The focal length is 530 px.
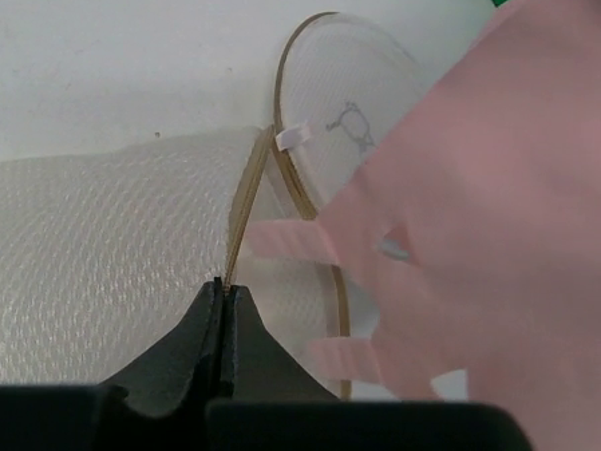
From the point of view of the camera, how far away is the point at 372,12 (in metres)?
0.378

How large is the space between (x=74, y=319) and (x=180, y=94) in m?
0.136

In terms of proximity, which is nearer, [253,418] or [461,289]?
[253,418]

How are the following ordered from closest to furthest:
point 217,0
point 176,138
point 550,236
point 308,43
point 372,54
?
point 550,236 → point 176,138 → point 217,0 → point 308,43 → point 372,54

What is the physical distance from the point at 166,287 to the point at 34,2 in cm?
16.4

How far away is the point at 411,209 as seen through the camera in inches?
7.80

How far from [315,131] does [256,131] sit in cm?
4.2

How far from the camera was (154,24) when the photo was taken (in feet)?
0.960

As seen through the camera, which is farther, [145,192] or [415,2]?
[415,2]

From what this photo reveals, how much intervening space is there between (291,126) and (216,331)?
23.4 cm

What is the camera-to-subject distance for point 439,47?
16.00 inches

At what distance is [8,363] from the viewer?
22.4cm

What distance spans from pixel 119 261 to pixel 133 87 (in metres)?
0.096

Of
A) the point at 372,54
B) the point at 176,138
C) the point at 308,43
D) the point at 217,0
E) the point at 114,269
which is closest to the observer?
the point at 114,269

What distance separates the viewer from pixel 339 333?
314 mm

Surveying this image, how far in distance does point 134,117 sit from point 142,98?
1.2cm

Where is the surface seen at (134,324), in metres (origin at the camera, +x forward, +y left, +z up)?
(0.258, 0.084, -0.050)

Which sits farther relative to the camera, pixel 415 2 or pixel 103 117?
pixel 415 2

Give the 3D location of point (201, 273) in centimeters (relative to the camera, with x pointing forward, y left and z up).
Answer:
(27.7, 5.3, -2.6)

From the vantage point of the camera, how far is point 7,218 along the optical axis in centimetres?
23.7

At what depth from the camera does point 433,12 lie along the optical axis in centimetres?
40.9

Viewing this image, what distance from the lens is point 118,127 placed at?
0.272 m

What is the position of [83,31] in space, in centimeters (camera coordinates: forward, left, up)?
(27.1, 11.6, 10.4)
